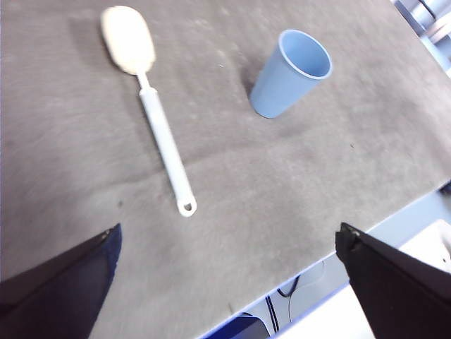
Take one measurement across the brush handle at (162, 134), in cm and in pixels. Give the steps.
True size ≈ 16.6 cm
Endpoints: (146, 87), (190, 215)
Apparent size = sqrt((190 - 146)^2 + (215 - 87)^2) = 135 px
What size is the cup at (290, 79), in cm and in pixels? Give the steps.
True size ≈ 12.0 cm
Endpoints: (271, 117), (313, 38)
Apparent size = sqrt((313 - 271)^2 + (117 - 38)^2) = 89 px
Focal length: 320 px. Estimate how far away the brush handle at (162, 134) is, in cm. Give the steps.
Depth = focal length * true size / apparent size = 320 * 16.6 / 135 = 39.3 cm
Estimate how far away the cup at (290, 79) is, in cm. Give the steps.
Depth = focal length * true size / apparent size = 320 * 12.0 / 89 = 43.1 cm
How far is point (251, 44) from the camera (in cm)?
53.9
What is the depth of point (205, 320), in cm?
31.7
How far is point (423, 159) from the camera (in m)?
0.606
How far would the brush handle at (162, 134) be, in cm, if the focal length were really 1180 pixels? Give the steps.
Depth = focal length * true size / apparent size = 1180 * 16.6 / 135 = 145.1 cm
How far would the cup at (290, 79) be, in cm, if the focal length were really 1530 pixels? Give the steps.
Depth = focal length * true size / apparent size = 1530 * 12.0 / 89 = 206.3 cm
